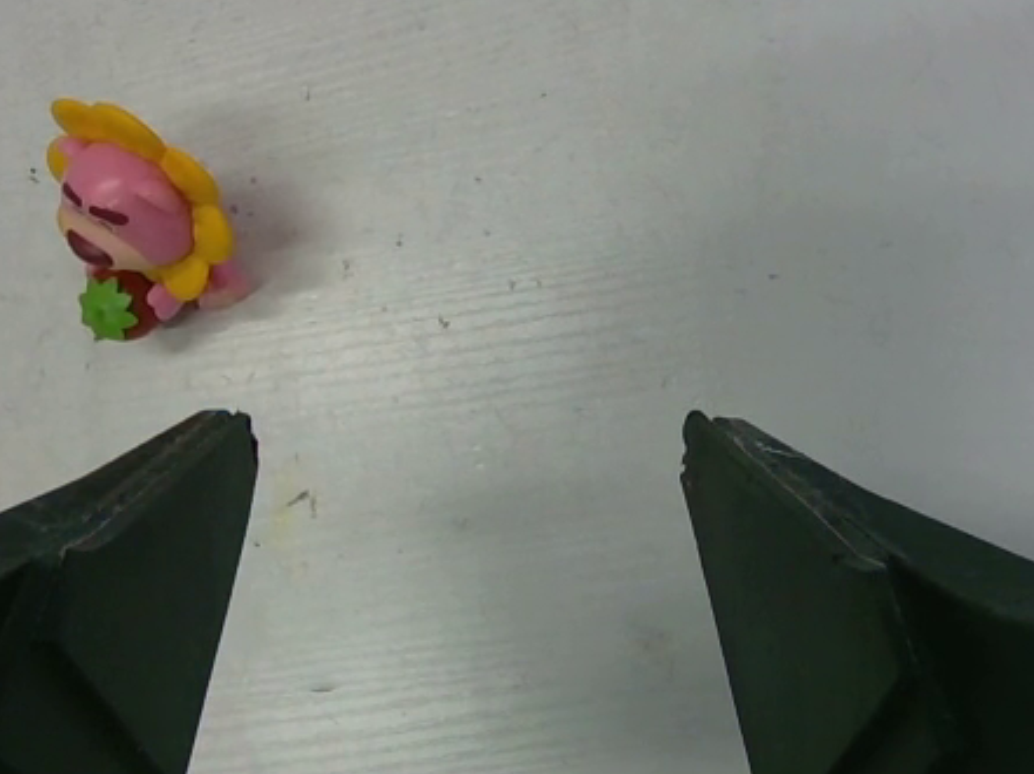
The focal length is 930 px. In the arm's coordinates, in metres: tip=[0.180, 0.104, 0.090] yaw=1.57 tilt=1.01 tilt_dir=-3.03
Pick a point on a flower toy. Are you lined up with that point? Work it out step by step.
Flower toy: pixel (144, 223)
Spot straight below the gripper: (522, 400)
Gap right in the picture ≈ -0.085 m
Gap up in the picture ≈ 0.041 m
Picture right, in the arm's axes = (cos(yaw), sin(yaw)) = (cos(1.57), sin(1.57)) = (0.001, 1.000)
Picture up, in the arm's axes = (-sin(yaw), cos(yaw)) = (-1.000, 0.001)
Move = gap right × picture right + gap up × picture up = -0.085 × (0.001, 1.000) + 0.041 × (-1.000, 0.001) = (-0.041, -0.085) m
New position = tip + move = (0.180, 0.104) + (-0.041, -0.085) = (0.139, 0.019) m
Length of the move = √((-0.041)² + (-0.085)²) = 0.094 m
Lined up (within 0.02 m)? 0.094 ≥ 0.02, so no
